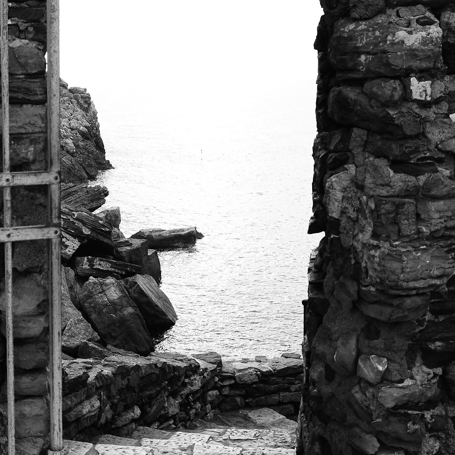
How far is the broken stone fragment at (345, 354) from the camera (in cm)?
266.5
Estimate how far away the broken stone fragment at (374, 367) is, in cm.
265.2
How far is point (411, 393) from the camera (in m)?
2.648
